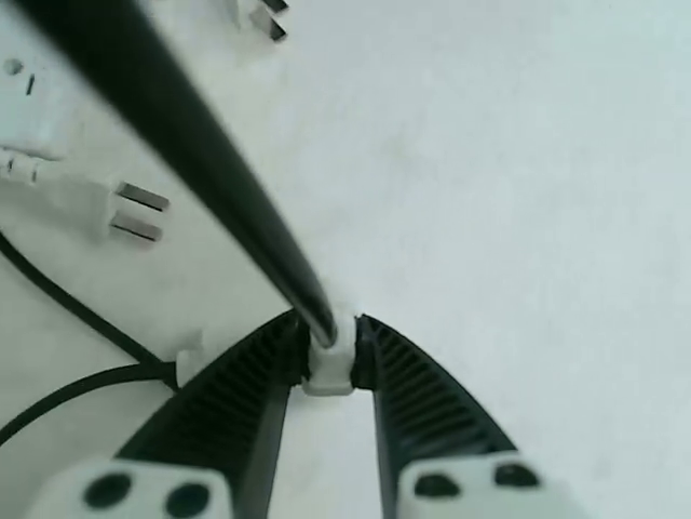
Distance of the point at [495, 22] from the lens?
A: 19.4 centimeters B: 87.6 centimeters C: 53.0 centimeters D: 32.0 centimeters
A
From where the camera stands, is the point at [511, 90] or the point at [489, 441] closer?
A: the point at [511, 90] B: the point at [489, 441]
B
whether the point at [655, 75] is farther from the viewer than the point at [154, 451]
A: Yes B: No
A
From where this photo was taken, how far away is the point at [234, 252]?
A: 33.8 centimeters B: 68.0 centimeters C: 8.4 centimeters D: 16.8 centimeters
D
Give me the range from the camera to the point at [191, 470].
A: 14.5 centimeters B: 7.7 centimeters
B
